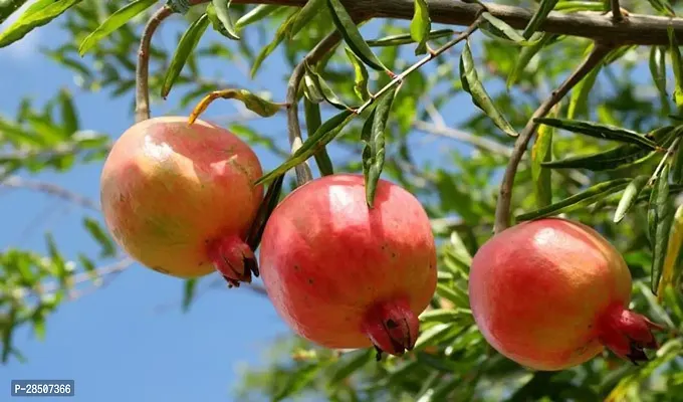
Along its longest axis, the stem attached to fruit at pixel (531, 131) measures 4.5 inches.
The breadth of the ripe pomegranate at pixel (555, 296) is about 3.7 inches.
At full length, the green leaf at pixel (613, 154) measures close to 2.7 inches.
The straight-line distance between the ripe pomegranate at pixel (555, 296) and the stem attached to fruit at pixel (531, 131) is 4.8 inches.
